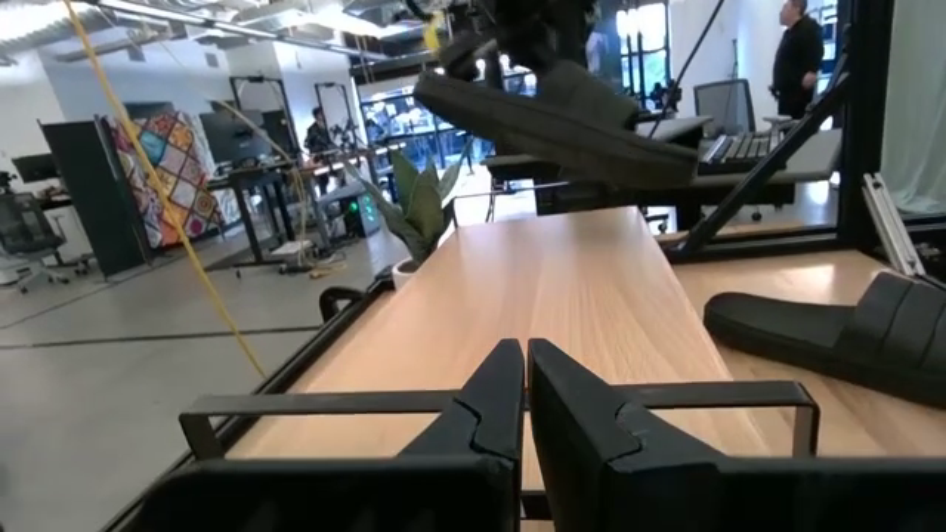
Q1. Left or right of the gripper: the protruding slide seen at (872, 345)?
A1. Right

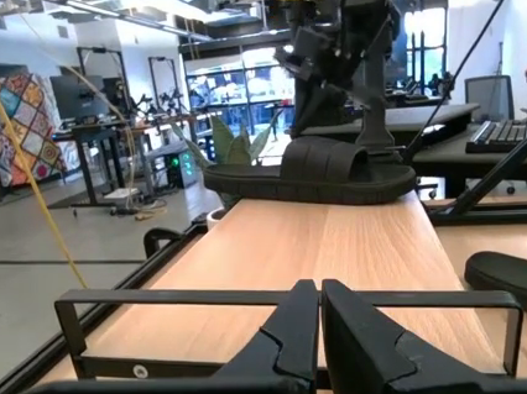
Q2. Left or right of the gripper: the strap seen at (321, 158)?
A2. Right

